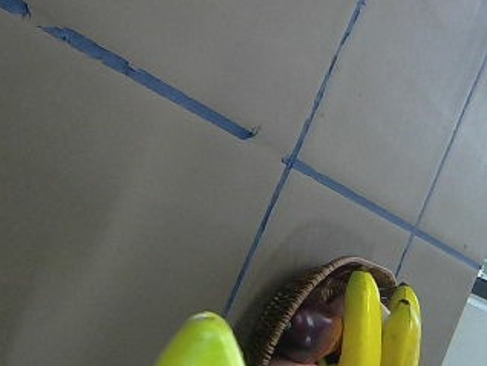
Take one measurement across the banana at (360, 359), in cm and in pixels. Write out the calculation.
Physical span ≈ 4.3 cm
Opposite edges: (340, 356), (381, 364)
Span in pixels = √((381 - 340)² + (364 - 356)²) = 42 px
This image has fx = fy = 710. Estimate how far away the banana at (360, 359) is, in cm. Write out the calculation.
Distance from the camera = focal length · physical span / span in pixels = 710 · 4.3 / 42 = 72.7 cm
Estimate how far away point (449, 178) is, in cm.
105.8
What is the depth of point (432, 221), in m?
1.050
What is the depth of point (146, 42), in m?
0.512
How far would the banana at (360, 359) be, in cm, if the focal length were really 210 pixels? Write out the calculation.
Distance from the camera = focal length · physical span / span in pixels = 210 · 4.3 / 42 = 21.5 cm
